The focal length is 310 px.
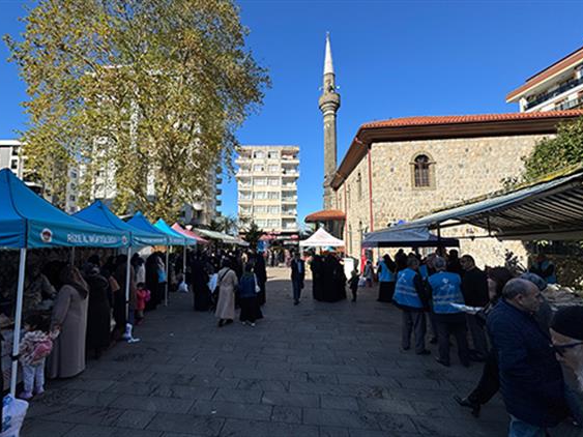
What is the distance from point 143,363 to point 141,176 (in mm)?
10612

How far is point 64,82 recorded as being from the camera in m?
11.8

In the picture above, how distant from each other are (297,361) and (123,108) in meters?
13.1

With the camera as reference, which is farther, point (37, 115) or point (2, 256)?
point (37, 115)

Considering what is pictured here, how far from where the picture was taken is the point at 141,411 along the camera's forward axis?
3435 millimetres

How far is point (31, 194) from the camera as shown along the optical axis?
13.9 ft

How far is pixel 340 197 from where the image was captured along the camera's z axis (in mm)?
28411

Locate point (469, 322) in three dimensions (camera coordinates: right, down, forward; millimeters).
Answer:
(3019, 1767, 5411)

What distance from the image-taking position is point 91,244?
461 centimetres

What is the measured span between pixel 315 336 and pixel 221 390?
118 inches

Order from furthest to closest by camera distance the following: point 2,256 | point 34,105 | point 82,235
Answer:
point 34,105
point 2,256
point 82,235

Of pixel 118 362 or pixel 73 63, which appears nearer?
pixel 118 362

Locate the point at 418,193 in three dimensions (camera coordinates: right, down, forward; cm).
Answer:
(662, -132, 1650)

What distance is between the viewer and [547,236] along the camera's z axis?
7765 mm

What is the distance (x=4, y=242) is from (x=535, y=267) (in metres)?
10.8

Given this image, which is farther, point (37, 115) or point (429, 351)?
point (37, 115)

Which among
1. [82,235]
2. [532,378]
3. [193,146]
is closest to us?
[532,378]

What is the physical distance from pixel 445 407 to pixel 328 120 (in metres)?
30.2

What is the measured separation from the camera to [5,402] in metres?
2.63

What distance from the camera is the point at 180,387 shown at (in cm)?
403

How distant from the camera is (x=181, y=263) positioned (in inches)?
614

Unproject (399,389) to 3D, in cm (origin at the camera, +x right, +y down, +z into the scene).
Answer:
(140, 224, 413)

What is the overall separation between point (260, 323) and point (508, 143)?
53.7ft
